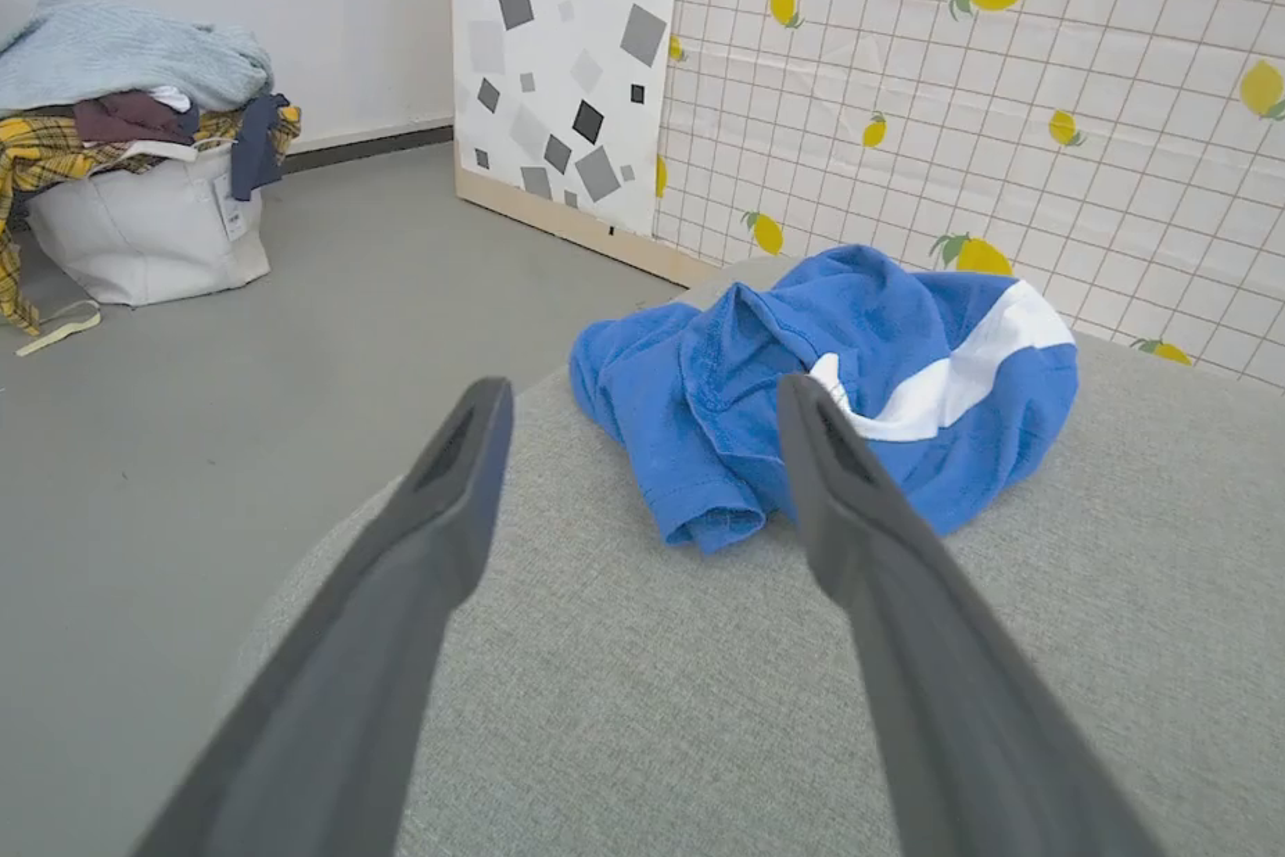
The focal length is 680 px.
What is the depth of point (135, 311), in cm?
114.0
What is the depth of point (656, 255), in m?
1.296
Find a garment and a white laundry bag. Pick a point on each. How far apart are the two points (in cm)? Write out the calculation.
Garment: at (746, 387), depth ≈ 32.0 cm
White laundry bag: at (136, 221), depth ≈ 103.5 cm
Gap in the image plane ≈ 83.0 cm
Depth gap = 103.5 - 32.0 = 71.5 cm
Total distance = sqrt(gap in the image plane^2 + depth gap^2) = sqrt(83.0^2 + 71.5^2) = 109.6 cm
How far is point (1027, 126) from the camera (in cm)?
85.6
